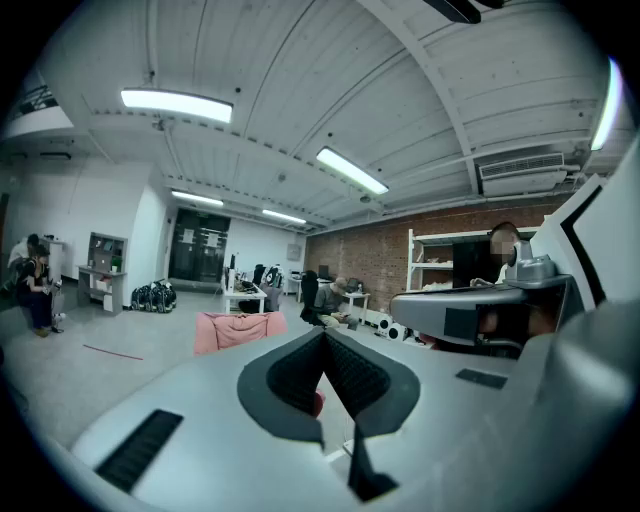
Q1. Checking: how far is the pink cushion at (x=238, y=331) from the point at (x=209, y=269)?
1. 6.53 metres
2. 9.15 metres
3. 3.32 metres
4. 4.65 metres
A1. 4.

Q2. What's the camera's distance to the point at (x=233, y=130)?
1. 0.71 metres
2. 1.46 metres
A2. 2.

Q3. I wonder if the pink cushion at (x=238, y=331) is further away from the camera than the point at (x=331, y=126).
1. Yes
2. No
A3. 2.

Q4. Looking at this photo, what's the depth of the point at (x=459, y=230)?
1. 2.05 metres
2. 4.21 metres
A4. 1.

